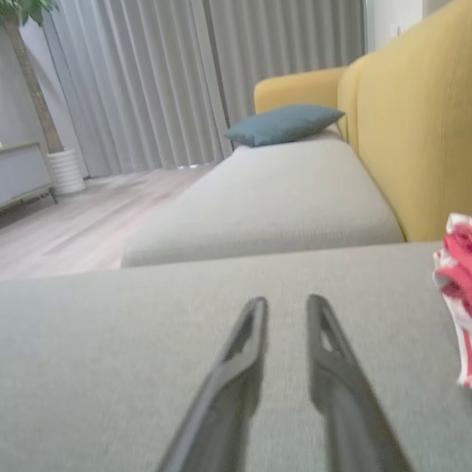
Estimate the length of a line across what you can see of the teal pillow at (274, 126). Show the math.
Actual span ~ 58.4 cm
Opposite edges: (229, 138), (341, 110)
Span in the image = sqrt((341 - 229)**2 + (138 - 110)**2) = 115 px
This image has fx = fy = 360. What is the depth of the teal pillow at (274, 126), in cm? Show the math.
Depth = focal length * actual span / span in the image = 360 * 58.4 / 115 = 182.8 cm
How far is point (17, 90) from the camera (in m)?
2.950
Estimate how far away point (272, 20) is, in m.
3.233
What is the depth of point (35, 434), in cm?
24.5
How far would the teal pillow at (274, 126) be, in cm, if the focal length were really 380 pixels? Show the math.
Depth = focal length * actual span / span in the image = 380 * 58.4 / 115 = 193.0 cm
